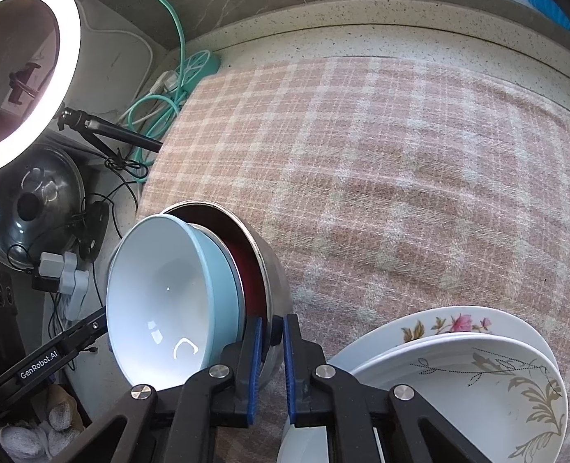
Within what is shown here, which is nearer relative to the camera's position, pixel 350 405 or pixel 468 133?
pixel 350 405

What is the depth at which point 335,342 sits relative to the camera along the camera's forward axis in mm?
164

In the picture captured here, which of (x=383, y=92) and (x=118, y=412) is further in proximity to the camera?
(x=383, y=92)

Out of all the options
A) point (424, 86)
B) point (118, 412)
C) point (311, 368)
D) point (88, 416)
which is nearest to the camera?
point (118, 412)

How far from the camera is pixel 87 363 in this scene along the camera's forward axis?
0.353m

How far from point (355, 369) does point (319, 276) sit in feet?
0.277

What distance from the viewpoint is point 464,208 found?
14.4cm

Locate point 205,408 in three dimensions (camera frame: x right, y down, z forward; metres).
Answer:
(-0.022, 0.049, 0.055)

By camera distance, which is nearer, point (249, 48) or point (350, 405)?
point (350, 405)

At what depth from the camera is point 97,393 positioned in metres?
0.320

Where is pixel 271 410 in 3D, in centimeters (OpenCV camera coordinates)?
(-0.9, 14.1, 16.6)

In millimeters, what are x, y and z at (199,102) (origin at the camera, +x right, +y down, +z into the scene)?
(-118, -187, 314)

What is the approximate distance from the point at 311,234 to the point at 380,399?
0.137 metres

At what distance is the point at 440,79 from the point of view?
0.177 meters

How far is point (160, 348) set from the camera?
13.7 centimetres

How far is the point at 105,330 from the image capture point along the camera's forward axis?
147 millimetres

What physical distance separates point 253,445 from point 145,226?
19.7 cm

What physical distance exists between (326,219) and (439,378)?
13.3 cm

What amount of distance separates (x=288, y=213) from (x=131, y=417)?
176 millimetres

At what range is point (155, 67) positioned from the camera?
0.435 meters

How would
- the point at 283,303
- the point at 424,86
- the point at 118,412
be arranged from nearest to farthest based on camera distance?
1. the point at 118,412
2. the point at 283,303
3. the point at 424,86

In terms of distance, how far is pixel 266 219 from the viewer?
21.1 cm

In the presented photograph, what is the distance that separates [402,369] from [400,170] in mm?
136
